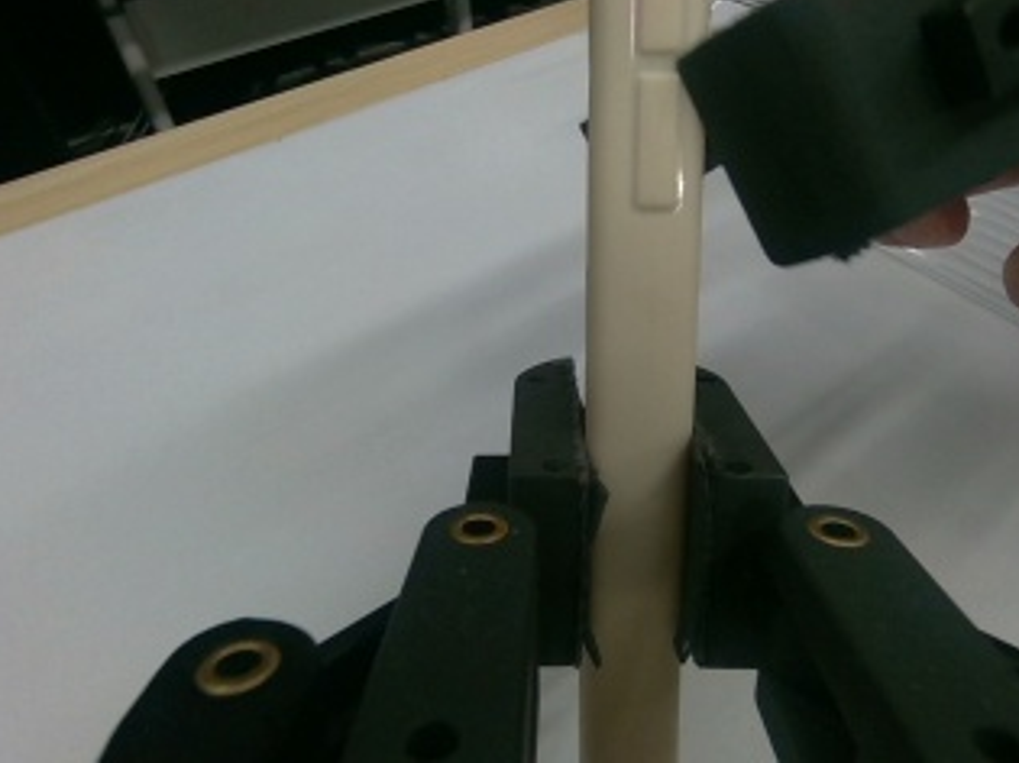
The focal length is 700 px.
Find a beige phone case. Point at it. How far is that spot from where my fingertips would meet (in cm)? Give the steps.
Where the fingertips would meet: pixel (612, 421), depth ≈ 11.4 cm
Beige phone case: pixel (645, 311), depth ≈ 7.9 cm
Ahead = object depth - fingertip depth = 7.9 - 11.4 = -3.5 cm
Right of the fingertips ≈ 0.1 cm
Down from the fingertips ≈ -1.5 cm
Distance = √(ahead² + right² + down²) = √((-3.5)² + 0.1² + (-1.5)²) = 3.8 cm
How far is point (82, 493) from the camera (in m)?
0.21
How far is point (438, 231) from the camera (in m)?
0.30
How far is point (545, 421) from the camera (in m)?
0.09
